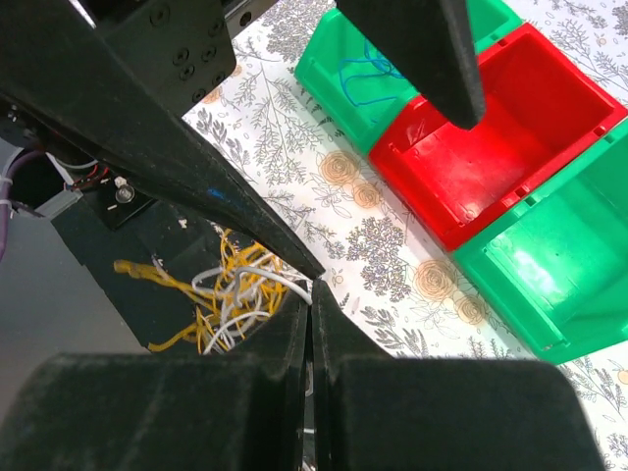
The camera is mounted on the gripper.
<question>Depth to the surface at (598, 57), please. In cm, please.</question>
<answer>Roughly 42.3 centimeters.</answer>
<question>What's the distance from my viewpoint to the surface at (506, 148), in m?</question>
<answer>Approximately 0.394 meters.</answer>
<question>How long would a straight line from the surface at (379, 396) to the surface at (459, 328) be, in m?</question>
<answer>Close to 0.349 meters.</answer>
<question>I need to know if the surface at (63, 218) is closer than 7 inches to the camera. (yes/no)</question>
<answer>no</answer>
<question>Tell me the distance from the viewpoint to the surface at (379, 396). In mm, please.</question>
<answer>Around 32 millimeters.</answer>
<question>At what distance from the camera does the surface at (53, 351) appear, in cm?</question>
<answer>The camera is 35.9 centimeters from the surface at (53, 351).</answer>
